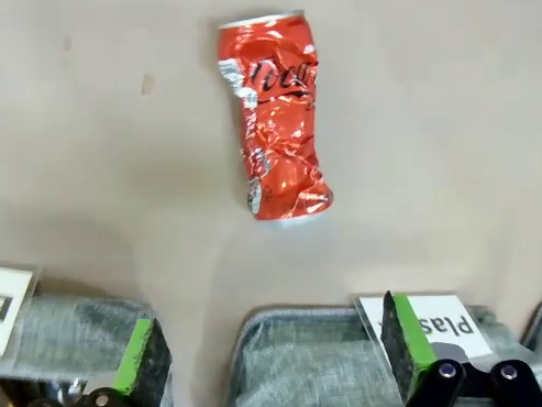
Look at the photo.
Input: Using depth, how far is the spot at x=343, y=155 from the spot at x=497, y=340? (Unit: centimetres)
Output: roughly 22.9 centimetres
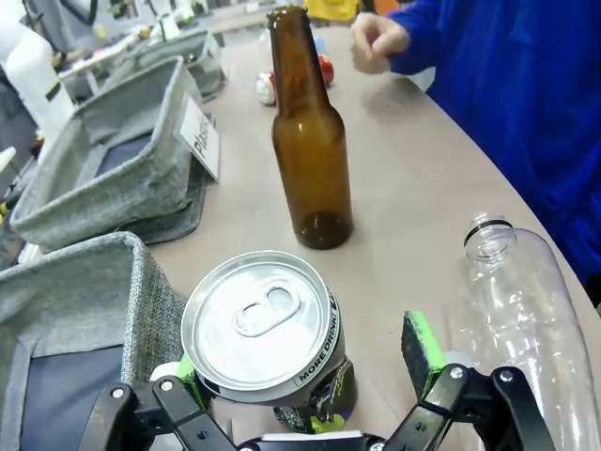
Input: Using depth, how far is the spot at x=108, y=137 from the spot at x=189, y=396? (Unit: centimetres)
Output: roughly 56.0 centimetres
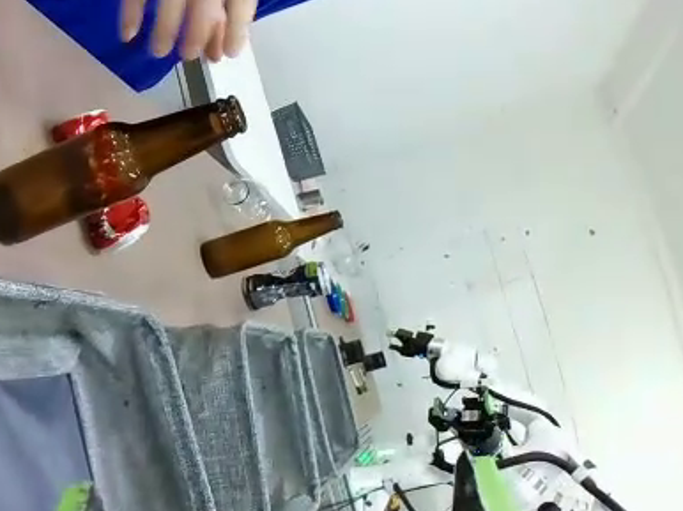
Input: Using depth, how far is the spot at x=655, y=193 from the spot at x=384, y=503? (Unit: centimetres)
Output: roughly 247.4 centimetres
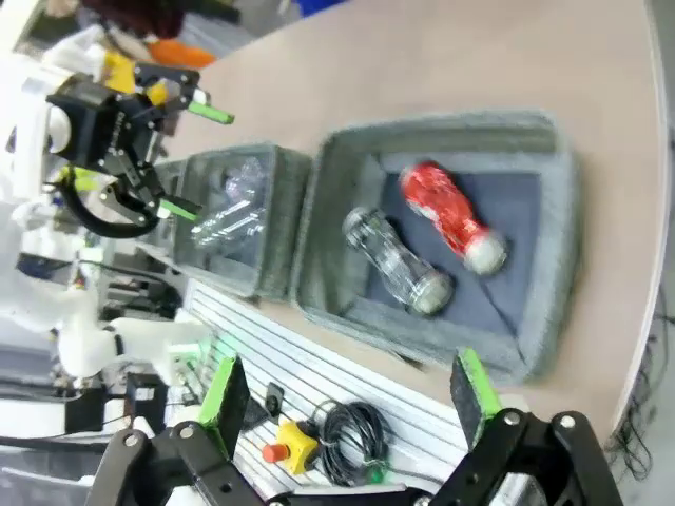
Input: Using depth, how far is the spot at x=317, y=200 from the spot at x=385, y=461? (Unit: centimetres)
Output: roughly 41.9 centimetres
